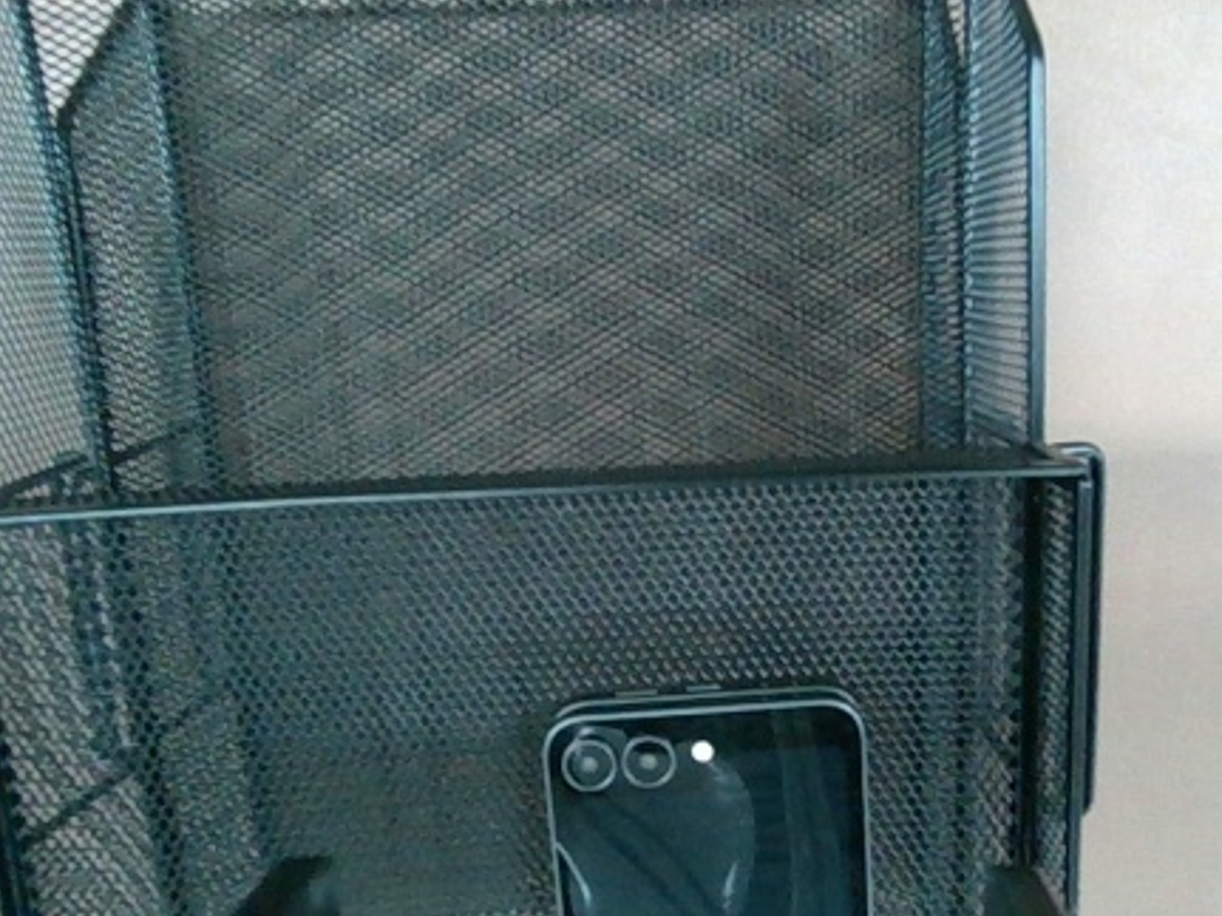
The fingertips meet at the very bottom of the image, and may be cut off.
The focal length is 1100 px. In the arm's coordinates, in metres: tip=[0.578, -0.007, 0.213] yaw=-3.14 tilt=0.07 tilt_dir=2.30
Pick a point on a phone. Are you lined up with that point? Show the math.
Phone: at (710, 812)
Where the gripper would land: (675, 702)
Error right in the image ~ 0.007 m
Error up in the image ~ -0.026 m
Image right, in the arm's axes = (cos(yaw), sin(yaw)) = (cos(-3.14), sin(-3.14)) = (-1.000, -0.002)
Image up, in the arm's axes = (-sin(yaw), cos(yaw)) = (0.002, -1.000)
Move = error right * image right + error up * image up = 0.007 * (-1.000, -0.002) + (-0.026) * (0.002, -1.000) = (-0.007, 0.026) m
Target = tip + move = (0.578, -0.007) + (-0.007, 0.026) = (0.571, 0.019) m
Distance to move = sqrt((-0.007)**2 + 0.026**2) = 0.027 m
Lined up (within 0.02 m)? 0.027 >= 0.02, so no
